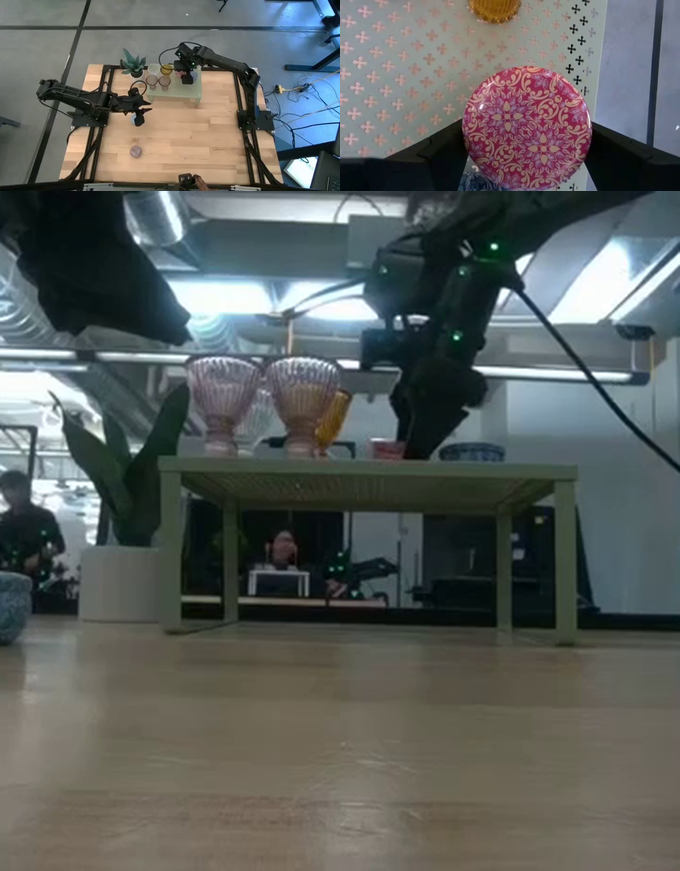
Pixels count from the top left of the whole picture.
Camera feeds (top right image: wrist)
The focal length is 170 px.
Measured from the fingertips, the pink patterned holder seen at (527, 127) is 3.4 centimeters away.
